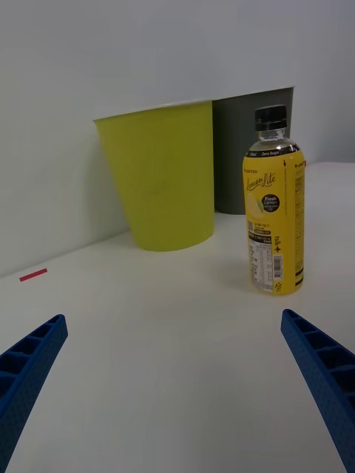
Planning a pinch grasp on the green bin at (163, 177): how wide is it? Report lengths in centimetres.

17.1 centimetres.

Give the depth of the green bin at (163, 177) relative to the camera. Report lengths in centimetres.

44.8 centimetres.

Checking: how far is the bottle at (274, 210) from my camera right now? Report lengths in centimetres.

30.1 centimetres.

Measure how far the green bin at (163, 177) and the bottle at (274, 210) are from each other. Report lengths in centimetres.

20.2 centimetres.

